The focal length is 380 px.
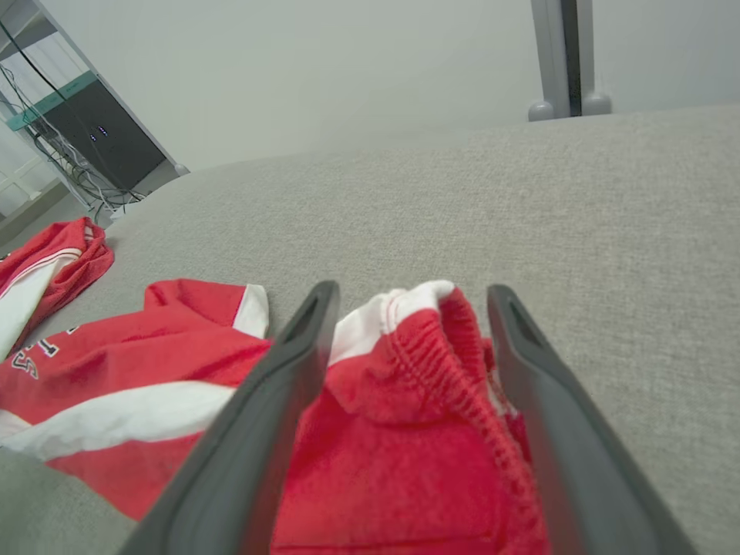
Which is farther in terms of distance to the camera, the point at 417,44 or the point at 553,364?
the point at 417,44

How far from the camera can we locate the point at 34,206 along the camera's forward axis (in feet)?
7.868

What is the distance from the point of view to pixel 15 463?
10.47 inches

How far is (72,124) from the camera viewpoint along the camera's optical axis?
1682 millimetres

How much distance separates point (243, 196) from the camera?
0.423m

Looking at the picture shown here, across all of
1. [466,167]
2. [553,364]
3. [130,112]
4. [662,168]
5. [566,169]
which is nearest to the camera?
[553,364]

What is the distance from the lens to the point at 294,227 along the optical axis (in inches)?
12.41

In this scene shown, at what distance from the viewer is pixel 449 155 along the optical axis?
0.307 meters

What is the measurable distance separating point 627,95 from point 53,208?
2997 millimetres

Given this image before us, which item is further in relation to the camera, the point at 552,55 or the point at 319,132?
the point at 319,132

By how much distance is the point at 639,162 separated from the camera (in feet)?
0.679

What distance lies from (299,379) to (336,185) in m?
0.283

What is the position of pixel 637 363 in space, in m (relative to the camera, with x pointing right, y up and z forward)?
(0.102, -0.033, 0.132)

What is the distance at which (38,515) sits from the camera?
0.224 meters

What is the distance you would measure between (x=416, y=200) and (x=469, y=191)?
0.128ft

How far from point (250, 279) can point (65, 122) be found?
6.281 ft

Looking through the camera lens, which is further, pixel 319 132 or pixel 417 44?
pixel 319 132

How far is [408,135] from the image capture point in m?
0.678

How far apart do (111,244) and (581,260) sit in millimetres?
519

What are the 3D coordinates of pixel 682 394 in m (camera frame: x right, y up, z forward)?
(0.109, -0.041, 0.119)

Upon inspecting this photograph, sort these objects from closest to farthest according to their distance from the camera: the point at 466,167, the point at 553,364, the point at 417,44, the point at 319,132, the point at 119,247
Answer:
the point at 553,364 < the point at 466,167 < the point at 119,247 < the point at 417,44 < the point at 319,132

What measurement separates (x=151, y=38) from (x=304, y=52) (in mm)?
369

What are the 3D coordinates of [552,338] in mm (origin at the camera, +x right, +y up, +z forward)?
(78, -26, 154)
